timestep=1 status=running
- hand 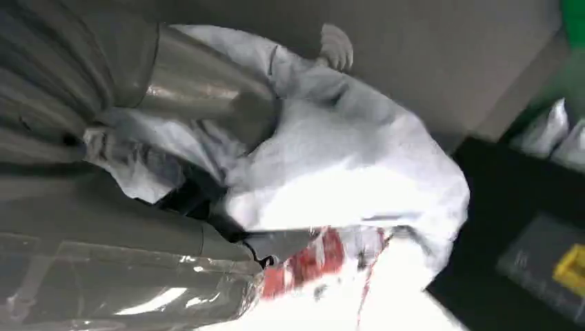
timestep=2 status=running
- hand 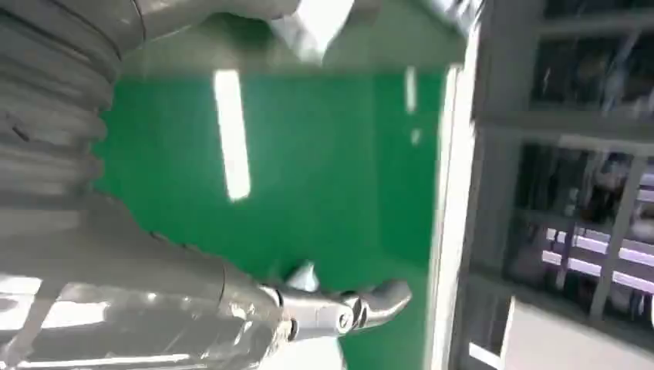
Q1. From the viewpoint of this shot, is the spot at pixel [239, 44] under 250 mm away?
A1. no

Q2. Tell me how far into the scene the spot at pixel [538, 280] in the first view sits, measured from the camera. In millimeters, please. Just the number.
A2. 178

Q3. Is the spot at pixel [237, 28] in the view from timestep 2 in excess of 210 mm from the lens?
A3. yes

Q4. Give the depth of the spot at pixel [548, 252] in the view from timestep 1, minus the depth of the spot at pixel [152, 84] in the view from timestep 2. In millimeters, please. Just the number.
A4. -131

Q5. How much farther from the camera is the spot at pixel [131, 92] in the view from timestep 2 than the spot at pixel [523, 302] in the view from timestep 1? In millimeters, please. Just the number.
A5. 126

